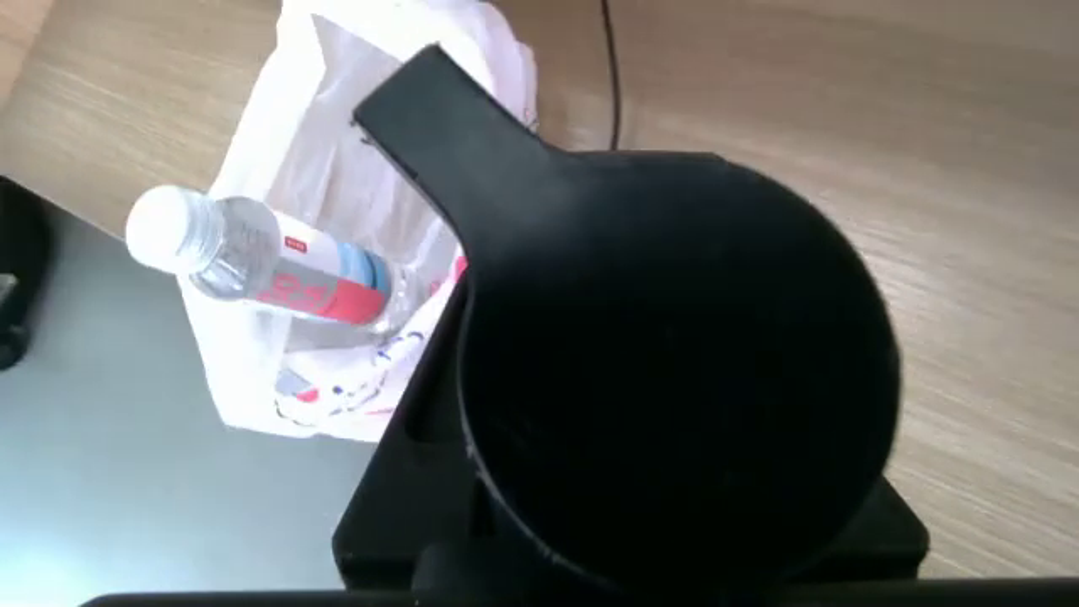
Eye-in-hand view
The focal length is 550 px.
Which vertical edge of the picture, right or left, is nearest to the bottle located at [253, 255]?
left
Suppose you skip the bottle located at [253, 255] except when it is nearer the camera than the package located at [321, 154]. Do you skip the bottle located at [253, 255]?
no
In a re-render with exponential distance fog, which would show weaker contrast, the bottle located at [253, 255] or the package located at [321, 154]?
the package
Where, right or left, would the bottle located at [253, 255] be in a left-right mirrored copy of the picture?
right
